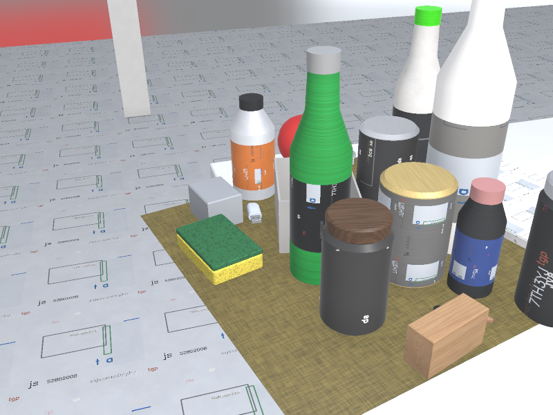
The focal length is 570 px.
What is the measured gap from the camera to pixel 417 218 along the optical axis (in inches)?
20.86

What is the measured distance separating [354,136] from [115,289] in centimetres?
152.4

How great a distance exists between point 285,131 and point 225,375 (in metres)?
0.893

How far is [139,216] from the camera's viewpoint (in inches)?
86.59

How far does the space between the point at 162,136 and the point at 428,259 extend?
2490 mm

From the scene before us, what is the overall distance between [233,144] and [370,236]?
30.2 centimetres

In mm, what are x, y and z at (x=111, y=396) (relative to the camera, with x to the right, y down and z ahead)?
(-413, 474, 1427)

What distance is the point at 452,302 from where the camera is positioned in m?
0.491

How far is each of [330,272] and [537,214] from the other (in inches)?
7.39

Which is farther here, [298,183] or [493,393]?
[298,183]

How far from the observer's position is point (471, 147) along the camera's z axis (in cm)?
56.3

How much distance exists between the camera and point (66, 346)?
1586mm

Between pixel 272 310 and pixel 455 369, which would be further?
pixel 272 310

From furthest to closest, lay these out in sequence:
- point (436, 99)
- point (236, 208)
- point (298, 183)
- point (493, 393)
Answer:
point (236, 208) > point (436, 99) > point (298, 183) > point (493, 393)

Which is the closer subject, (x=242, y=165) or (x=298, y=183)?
(x=298, y=183)

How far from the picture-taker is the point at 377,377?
473 millimetres

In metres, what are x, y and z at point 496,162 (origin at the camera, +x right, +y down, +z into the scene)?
(0.224, -0.045, 0.580)

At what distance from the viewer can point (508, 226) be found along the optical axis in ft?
2.148

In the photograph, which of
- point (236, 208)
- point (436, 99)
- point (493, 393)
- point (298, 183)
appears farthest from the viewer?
point (236, 208)

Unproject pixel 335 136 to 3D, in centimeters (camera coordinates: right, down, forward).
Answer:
(5.3, -6.4, 51.2)

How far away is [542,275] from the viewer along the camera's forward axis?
501mm

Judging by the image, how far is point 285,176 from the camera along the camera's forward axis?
0.707m

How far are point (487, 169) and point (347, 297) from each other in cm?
21.2
